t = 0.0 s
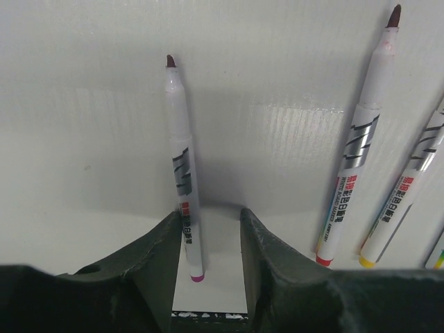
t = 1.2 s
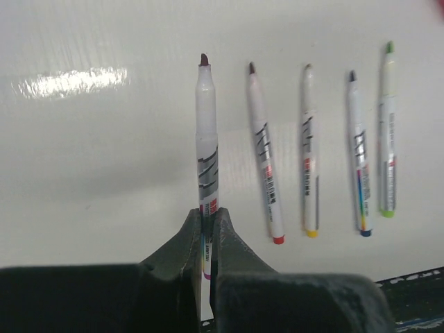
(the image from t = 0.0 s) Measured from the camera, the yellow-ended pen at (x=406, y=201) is 13.5cm away.
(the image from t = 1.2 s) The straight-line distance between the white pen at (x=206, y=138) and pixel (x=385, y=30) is 15.2cm.
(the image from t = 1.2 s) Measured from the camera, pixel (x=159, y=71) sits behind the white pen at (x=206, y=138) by 4.7cm.
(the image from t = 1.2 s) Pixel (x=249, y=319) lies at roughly 2.9cm from the camera.
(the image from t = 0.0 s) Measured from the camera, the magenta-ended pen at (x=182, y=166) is 12.6cm away.
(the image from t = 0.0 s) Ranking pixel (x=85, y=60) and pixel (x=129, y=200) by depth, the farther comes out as pixel (x=129, y=200).
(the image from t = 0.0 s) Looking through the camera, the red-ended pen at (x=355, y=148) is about 12.0cm away.
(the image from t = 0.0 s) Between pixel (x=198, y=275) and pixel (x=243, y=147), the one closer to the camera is pixel (x=243, y=147).
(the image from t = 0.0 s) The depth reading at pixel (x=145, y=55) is 10.3cm.
